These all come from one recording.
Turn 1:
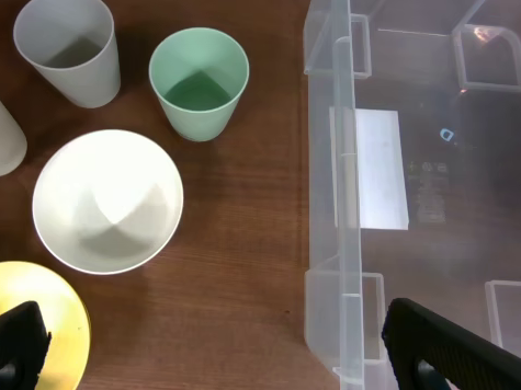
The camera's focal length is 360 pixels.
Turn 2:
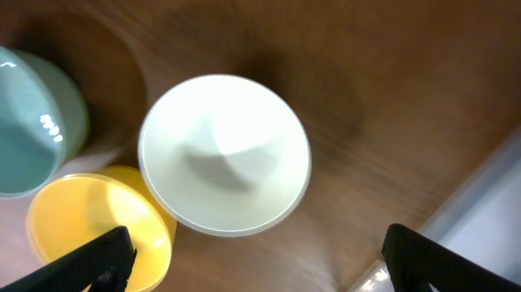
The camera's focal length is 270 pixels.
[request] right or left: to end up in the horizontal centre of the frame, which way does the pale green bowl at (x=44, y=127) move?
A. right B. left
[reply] A. right
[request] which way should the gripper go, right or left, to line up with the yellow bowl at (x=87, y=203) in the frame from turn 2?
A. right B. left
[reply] B. left
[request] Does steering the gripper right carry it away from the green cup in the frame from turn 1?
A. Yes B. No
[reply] A. Yes
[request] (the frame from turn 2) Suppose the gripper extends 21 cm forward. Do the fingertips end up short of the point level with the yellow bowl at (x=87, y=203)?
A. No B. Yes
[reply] A. No
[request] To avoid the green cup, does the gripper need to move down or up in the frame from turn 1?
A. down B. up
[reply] A. down
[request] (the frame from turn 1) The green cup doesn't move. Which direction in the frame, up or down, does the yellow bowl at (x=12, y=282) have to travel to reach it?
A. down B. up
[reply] B. up
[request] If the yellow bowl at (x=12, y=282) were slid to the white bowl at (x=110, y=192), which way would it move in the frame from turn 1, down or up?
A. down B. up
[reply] B. up
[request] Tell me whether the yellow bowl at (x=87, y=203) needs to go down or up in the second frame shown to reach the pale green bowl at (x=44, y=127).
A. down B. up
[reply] B. up
